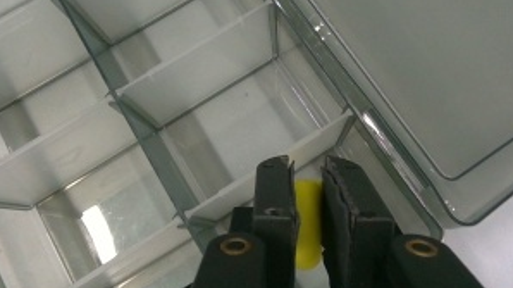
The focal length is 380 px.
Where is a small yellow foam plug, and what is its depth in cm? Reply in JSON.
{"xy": [307, 188], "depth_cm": 9.6}
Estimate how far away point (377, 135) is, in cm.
12.9
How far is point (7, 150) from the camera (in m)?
0.168
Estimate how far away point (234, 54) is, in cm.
14.5
